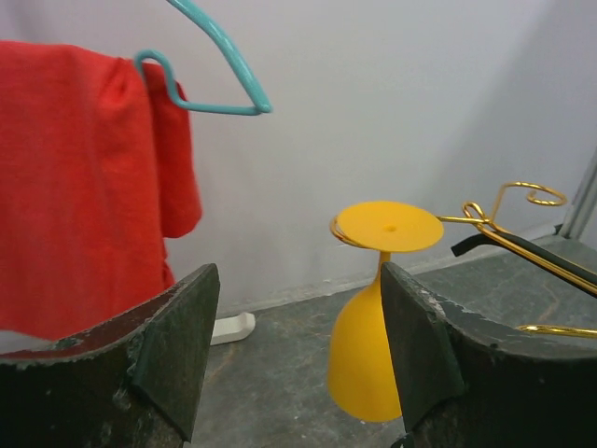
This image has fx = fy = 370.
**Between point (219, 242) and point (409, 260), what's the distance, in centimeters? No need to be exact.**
35 cm

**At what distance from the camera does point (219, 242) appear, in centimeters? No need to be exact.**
52 cm

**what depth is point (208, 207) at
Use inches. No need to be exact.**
19 in

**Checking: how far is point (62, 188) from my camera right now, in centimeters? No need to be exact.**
23 cm

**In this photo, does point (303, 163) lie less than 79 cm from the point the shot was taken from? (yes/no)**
yes

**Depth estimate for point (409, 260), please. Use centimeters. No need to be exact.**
67 cm

